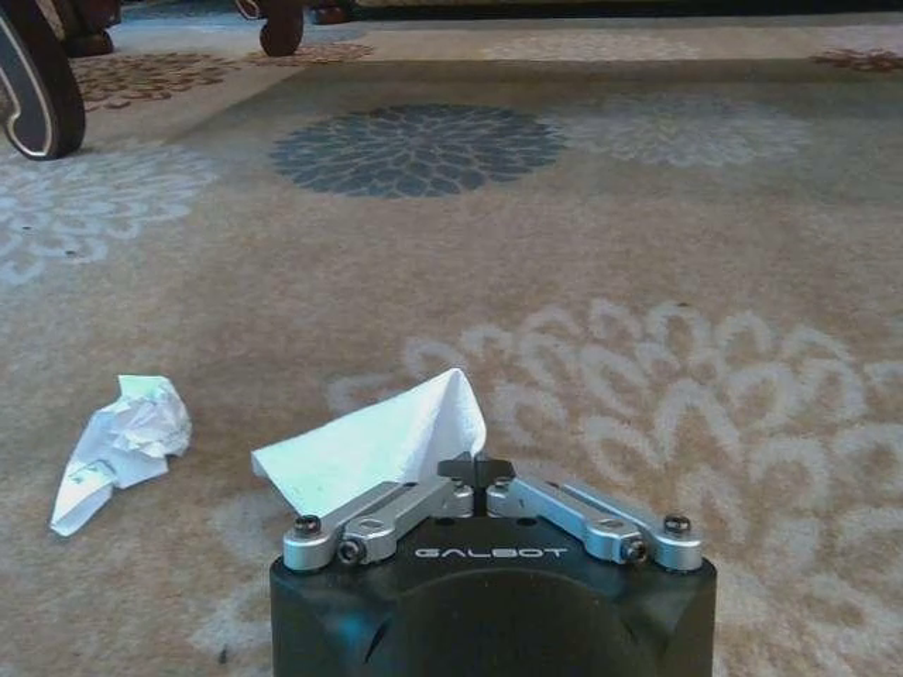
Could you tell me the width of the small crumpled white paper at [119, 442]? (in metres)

0.04 m

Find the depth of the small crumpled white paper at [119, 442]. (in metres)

0.27 m

